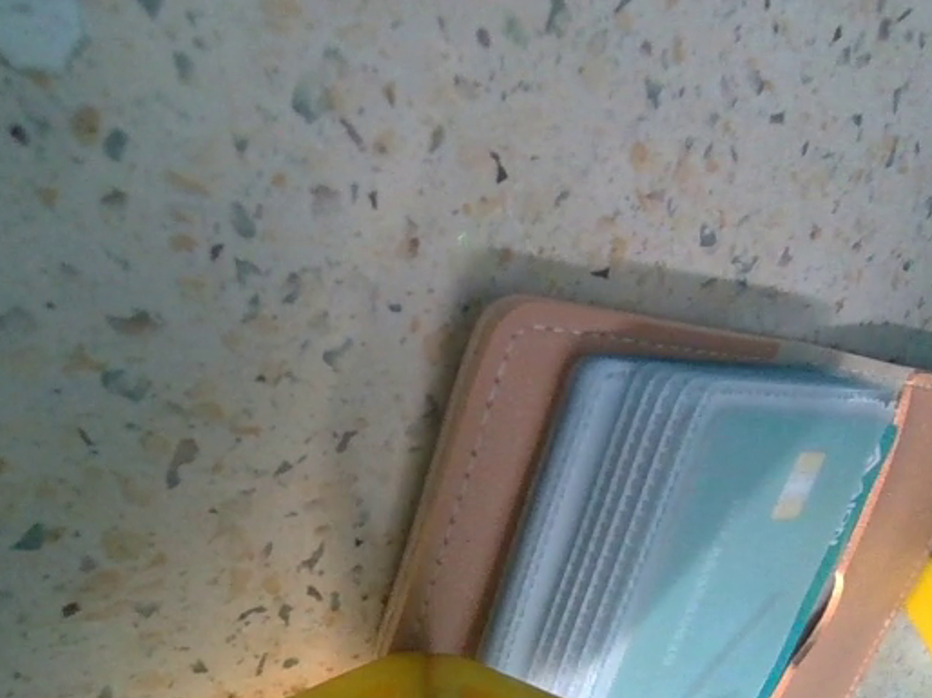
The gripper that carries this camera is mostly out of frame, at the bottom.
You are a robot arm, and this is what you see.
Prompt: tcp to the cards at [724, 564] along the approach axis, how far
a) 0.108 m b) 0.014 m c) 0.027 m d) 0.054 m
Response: b) 0.014 m

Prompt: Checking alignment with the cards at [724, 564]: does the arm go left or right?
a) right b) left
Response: a) right

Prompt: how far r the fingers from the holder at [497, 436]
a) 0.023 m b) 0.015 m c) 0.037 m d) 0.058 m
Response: c) 0.037 m

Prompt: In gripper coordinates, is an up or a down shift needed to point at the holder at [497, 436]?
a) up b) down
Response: a) up

